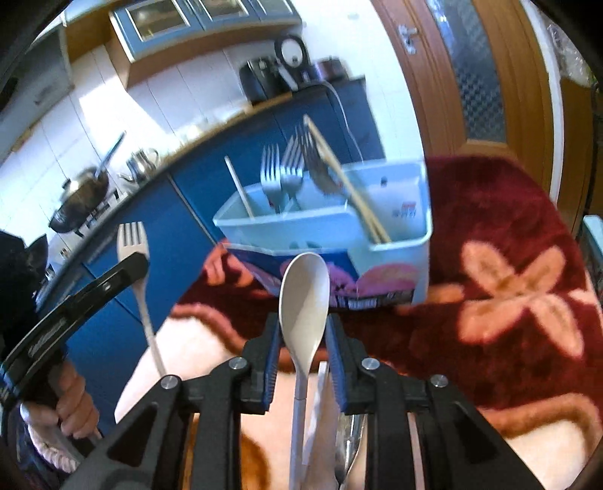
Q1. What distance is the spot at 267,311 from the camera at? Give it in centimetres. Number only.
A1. 25.3

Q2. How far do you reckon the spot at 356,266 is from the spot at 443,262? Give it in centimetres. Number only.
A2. 12.5

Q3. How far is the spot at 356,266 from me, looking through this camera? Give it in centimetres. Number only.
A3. 16.0

